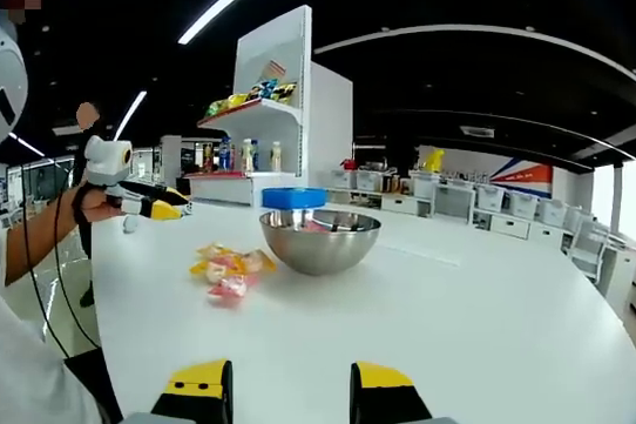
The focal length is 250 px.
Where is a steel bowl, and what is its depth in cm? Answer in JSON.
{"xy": [317, 242], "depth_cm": 32.1}
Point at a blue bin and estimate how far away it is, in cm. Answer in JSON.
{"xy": [281, 199], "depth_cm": 109.0}
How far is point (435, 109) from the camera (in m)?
3.772
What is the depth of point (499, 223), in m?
1.671
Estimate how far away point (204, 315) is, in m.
0.278
